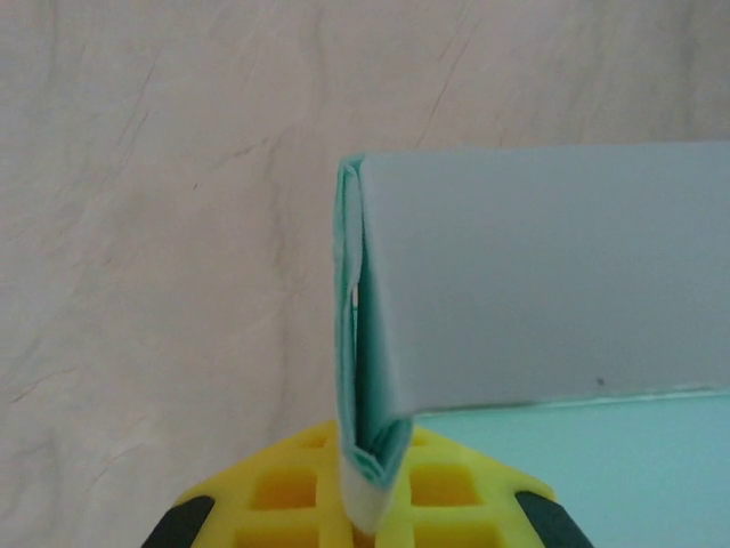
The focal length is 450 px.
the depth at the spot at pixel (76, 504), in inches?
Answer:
Around 9.9 inches.
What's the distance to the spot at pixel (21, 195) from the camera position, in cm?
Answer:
Around 23.0 centimetres.
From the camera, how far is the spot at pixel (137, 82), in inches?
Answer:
Around 8.2 inches.
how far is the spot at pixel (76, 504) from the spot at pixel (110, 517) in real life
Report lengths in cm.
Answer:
Around 2.2 centimetres.
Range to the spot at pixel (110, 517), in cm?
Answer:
Around 24.8 centimetres.
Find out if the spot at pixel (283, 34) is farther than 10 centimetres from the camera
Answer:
Yes.
